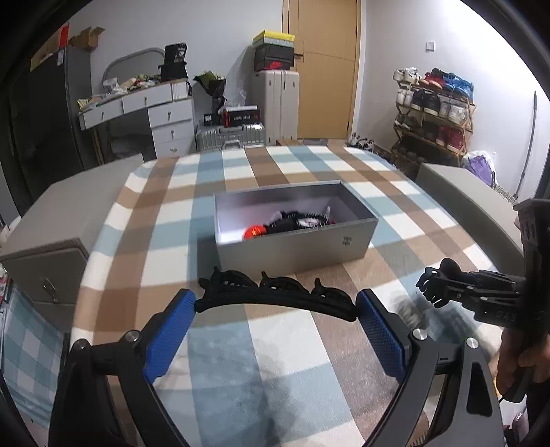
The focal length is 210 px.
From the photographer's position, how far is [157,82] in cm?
110.5

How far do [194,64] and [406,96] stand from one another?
71.17 inches

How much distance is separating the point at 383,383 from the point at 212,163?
0.549 metres

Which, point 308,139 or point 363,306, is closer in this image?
point 363,306

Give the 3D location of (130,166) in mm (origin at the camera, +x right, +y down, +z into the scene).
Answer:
(-356, -167, 412)

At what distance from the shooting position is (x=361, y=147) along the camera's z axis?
179.5 cm

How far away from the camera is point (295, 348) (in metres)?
0.177

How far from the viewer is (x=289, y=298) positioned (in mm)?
110

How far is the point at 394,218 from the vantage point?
340mm

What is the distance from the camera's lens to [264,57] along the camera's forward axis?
123.3 centimetres

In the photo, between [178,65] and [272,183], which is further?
[178,65]

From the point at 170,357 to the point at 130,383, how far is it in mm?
33

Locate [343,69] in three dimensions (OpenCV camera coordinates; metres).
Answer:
(0.746, -1.826, 1.723)

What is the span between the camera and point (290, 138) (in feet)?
5.366

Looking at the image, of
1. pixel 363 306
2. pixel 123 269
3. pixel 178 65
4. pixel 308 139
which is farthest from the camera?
pixel 308 139

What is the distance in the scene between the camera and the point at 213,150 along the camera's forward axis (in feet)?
4.300

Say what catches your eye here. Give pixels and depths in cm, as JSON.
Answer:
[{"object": "open grey box", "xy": [296, 248], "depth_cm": 21.6}, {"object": "plaid cloth", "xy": [241, 344], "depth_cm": 17.8}, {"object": "long black scalloped hair clip", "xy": [278, 292], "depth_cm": 11.2}]

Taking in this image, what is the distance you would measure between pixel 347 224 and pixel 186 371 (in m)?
0.217
